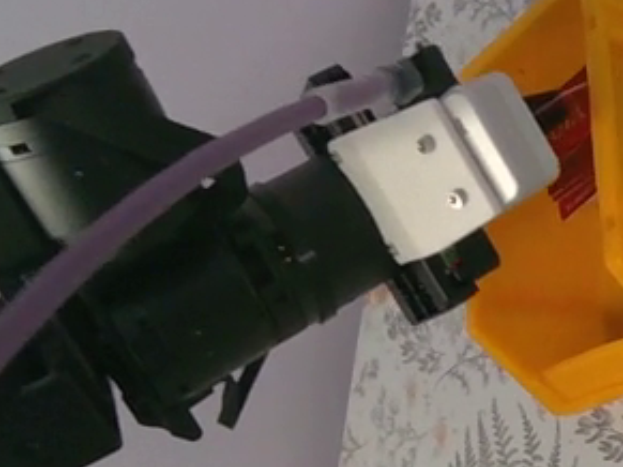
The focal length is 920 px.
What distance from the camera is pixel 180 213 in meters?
0.310

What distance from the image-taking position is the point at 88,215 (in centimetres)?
30.6

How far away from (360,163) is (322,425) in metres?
0.535

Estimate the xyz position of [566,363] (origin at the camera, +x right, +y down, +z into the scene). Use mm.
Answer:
(117, 60, 414)

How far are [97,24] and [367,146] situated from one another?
0.479m

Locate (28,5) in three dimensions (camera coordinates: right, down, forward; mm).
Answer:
(-189, -156, 723)

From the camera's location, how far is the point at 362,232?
319 mm

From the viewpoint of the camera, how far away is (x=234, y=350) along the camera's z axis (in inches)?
12.55

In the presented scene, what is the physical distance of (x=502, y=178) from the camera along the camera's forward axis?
286 millimetres

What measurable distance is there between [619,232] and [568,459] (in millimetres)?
183

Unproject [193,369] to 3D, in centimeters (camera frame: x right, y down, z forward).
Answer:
(-3.7, 4.5, 31.6)

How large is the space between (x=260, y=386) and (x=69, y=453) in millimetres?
479

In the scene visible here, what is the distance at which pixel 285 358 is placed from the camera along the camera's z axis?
801mm

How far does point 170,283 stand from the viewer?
30.8 centimetres

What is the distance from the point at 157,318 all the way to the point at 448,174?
0.336 feet

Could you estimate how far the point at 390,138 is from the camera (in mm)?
297

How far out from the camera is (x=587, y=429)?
0.459 metres
